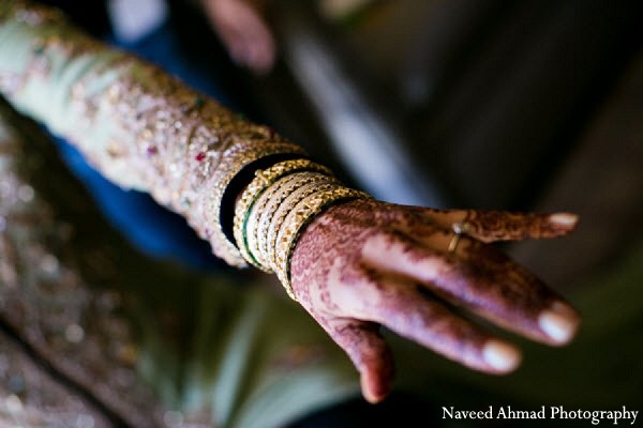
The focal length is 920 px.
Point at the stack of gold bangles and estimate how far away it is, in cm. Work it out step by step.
Position in the image: (283, 212)
Opposite edges: (247, 260), (319, 165)
Size in pixels = √((319 − 247)² + (260 − 165)²) = 119 px
Actual size ≈ 6.5 cm
Distance from the camera = focal length × actual size ÷ size in pixels = 920 × 6.5 ÷ 119 = 50.3 cm
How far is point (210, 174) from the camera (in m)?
0.541
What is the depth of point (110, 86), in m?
0.619
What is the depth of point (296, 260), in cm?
47.8
